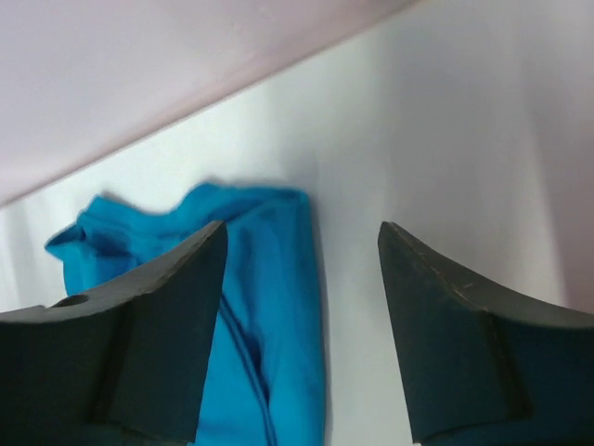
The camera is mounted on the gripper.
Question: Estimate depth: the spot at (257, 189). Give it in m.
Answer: 0.222

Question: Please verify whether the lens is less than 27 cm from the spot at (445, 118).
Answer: yes

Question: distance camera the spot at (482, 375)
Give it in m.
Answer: 0.065

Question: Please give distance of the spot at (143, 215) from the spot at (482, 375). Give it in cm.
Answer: 28.2

